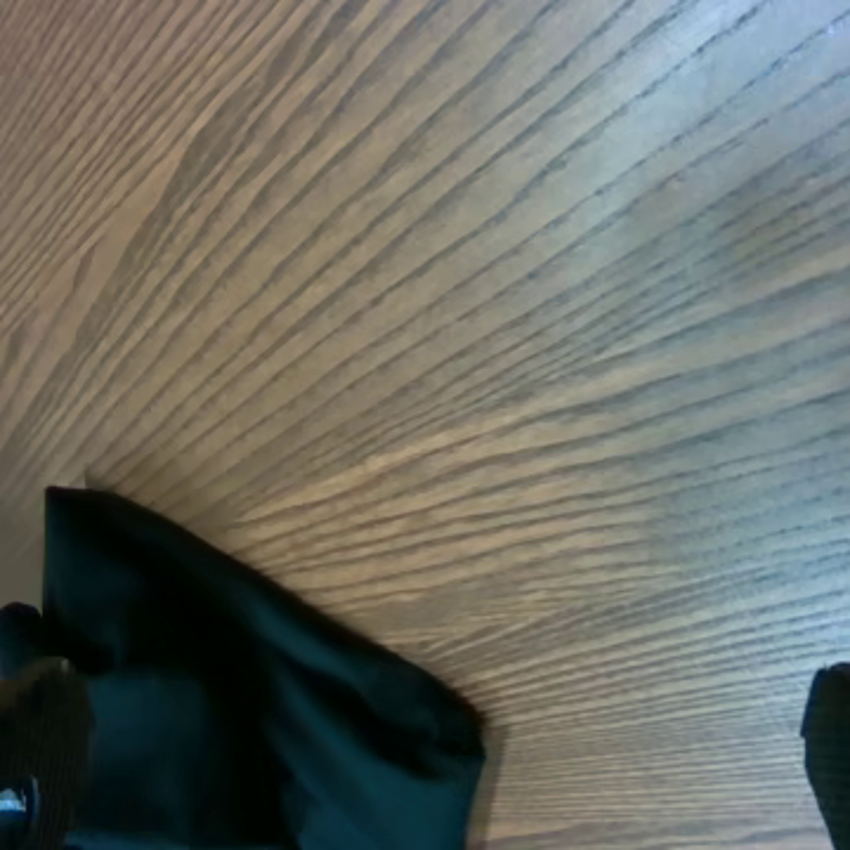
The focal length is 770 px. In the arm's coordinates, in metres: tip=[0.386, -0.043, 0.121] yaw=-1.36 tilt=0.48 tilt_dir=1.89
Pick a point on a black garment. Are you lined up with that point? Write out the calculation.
Black garment: at (282, 742)
Going straight down, the gripper lands at: (681, 355)
Offset right in the image: about -0.149 m
Offset up in the image: about -0.220 m
Image right, in the arm's axes = (cos(yaw), sin(yaw)) = (cos(-1.36), sin(-1.36)) = (0.209, -0.978)
Image up, in the arm's axes = (-sin(yaw), cos(yaw)) = (0.978, 0.209)
Move = offset right * image right + offset up * image up = -0.149 * (0.209, -0.978) + (-0.220) * (0.978, 0.209) = (-0.246, 0.100) m
New position = tip + move = (0.386, -0.043) + (-0.246, 0.100) = (0.140, 0.057) m
Length of the move = sqrt((-0.246)^2 + 0.100^2) = 0.266 m
Lined up (within 0.02 m)? 0.266 >= 0.02, so no
